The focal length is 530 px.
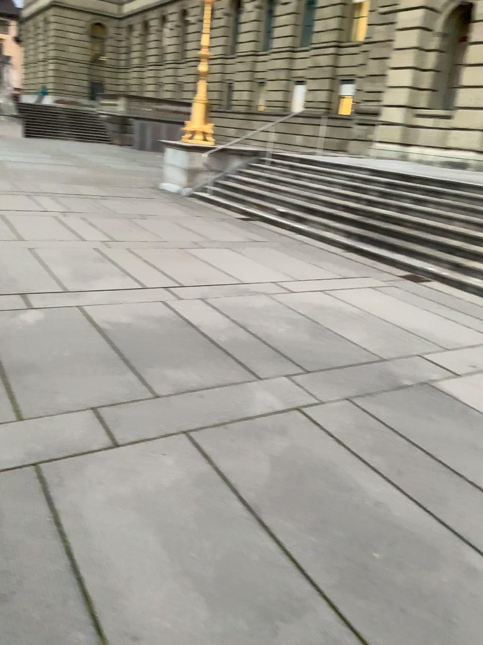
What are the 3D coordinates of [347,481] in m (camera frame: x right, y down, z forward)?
(0.50, 0.78, 2.53)

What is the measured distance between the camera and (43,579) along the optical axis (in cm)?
179

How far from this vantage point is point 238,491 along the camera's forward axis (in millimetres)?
2363

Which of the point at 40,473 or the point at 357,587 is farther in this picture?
the point at 40,473

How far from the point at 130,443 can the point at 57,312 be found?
1.92 meters

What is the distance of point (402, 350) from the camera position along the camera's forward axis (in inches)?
168

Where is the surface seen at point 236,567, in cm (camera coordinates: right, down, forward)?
(-1, 92, 195)

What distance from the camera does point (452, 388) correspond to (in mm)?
3740

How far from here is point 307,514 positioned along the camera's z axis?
7.45 feet

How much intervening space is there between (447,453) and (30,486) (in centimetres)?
210

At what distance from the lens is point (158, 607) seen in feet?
5.73

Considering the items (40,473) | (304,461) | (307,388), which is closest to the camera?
(40,473)

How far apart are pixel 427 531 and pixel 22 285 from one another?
12.4ft

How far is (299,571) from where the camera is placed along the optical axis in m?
1.96

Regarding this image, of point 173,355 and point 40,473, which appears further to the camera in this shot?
point 173,355

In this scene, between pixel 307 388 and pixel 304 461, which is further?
pixel 307 388

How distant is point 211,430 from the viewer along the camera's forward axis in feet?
9.26

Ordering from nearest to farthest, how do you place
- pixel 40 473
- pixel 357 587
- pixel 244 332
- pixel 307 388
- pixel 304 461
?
1. pixel 357 587
2. pixel 40 473
3. pixel 304 461
4. pixel 307 388
5. pixel 244 332

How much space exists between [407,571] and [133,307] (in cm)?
311

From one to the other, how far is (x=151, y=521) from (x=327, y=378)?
1.83 metres

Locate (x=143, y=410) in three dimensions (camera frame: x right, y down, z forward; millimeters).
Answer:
(-535, 524, 2939)

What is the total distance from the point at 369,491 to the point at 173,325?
2231 mm

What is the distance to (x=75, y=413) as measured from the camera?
9.31 feet
